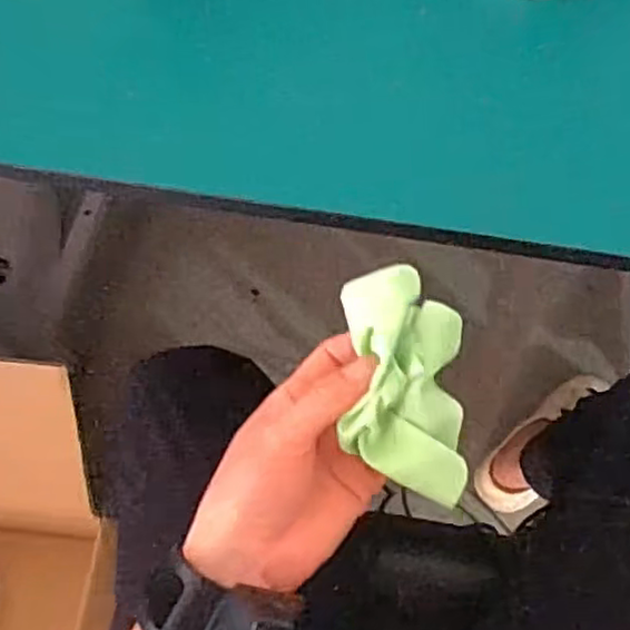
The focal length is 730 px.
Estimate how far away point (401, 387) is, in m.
0.35
